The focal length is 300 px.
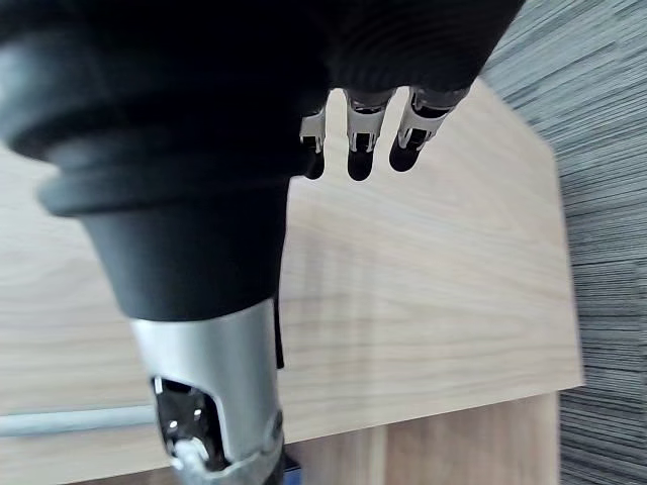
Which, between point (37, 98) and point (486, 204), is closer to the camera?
point (37, 98)

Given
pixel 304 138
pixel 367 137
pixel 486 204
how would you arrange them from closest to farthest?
pixel 304 138, pixel 367 137, pixel 486 204

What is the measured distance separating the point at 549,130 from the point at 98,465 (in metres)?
0.880

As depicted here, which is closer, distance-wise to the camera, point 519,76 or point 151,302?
point 151,302

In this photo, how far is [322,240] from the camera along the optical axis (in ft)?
0.783

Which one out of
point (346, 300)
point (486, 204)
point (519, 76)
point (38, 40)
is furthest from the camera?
point (519, 76)

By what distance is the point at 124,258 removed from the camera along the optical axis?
51 millimetres

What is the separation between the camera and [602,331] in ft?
1.722

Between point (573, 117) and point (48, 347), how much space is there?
875 mm

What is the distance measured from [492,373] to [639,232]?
0.426 meters

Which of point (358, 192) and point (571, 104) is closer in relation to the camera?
point (358, 192)

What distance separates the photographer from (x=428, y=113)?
127mm

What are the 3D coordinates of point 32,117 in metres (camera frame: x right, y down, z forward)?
(-0.040, -0.020, 0.043)

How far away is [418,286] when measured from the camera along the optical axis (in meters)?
0.292

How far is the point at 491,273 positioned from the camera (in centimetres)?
37.3

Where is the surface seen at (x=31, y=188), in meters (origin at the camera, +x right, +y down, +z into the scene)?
(-0.145, -0.034, 0.154)

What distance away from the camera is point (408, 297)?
0.282 meters

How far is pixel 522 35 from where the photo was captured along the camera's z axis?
73.7 centimetres

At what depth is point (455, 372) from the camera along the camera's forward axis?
299 millimetres

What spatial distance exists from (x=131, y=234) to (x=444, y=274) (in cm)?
31.6

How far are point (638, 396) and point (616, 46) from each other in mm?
641

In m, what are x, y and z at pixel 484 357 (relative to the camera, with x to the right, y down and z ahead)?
(0.186, 0.113, 0.334)

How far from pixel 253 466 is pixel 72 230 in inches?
6.18
